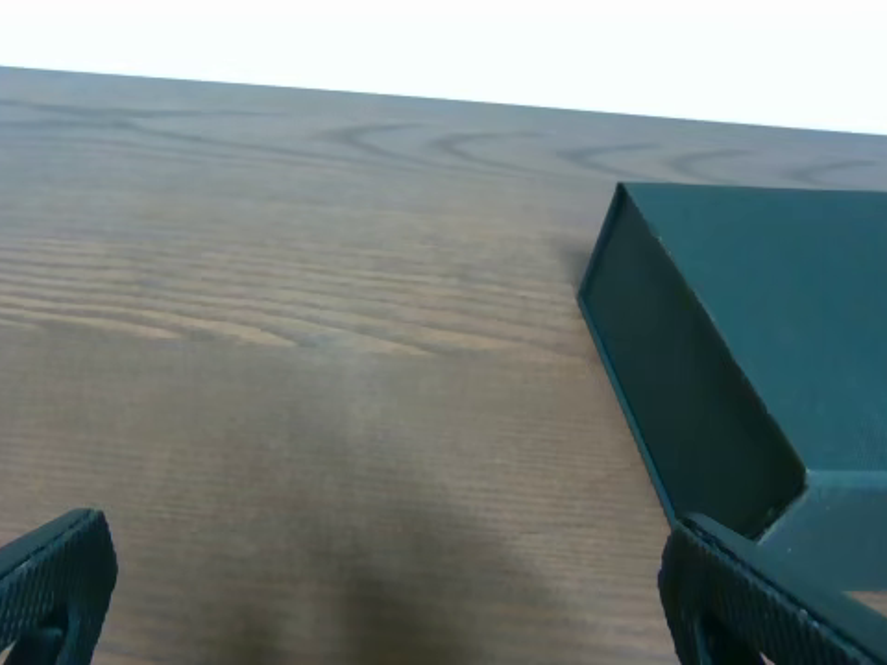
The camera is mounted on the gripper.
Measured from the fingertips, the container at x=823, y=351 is 21 centimeters away.
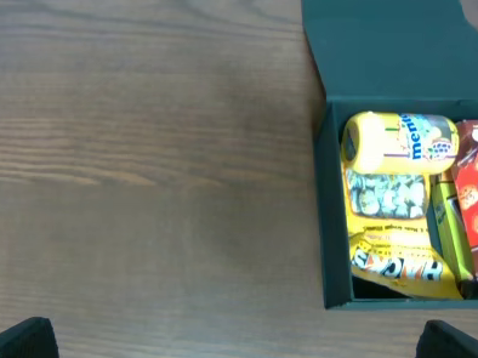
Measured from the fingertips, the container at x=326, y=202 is 30 centimeters away.
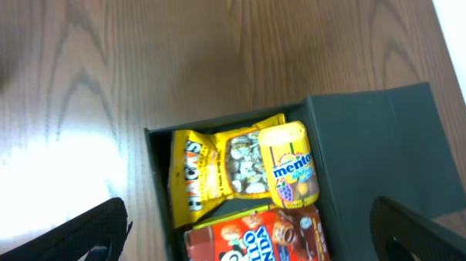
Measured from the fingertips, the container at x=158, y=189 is 18 centimeters away.
